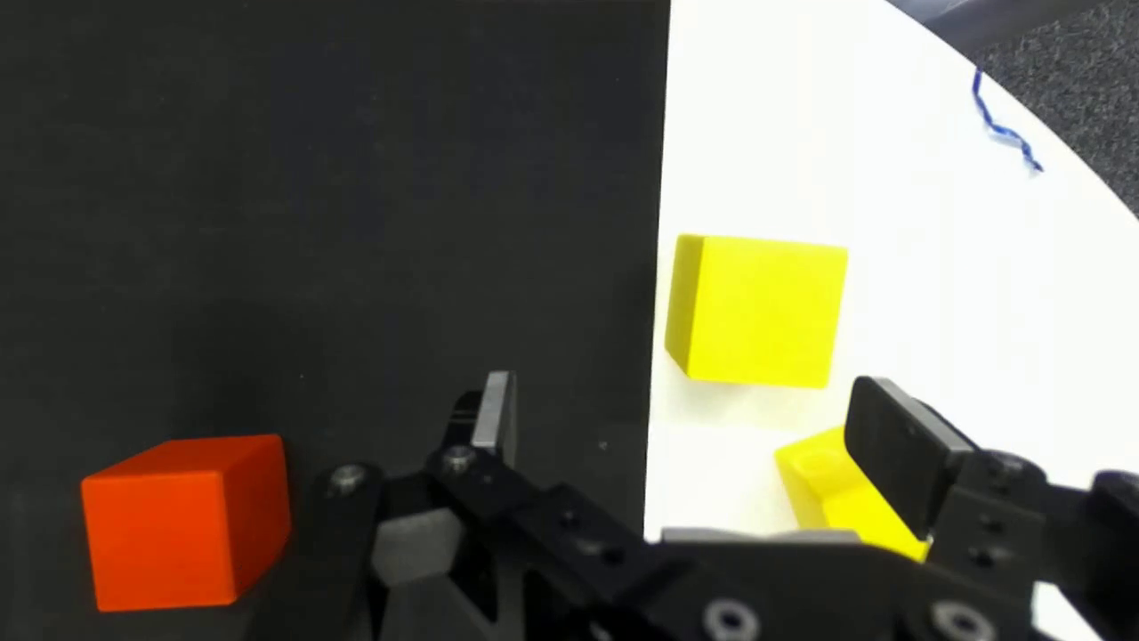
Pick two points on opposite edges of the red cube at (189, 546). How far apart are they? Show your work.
Physical size ≈ 6.8 cm
Edge pixels: (181, 439), (194, 608)
Size in the image = √((194 − 181)² + (608 − 439)²) = 169 px
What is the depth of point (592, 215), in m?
0.27
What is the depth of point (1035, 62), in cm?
91.6
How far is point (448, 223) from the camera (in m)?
0.27
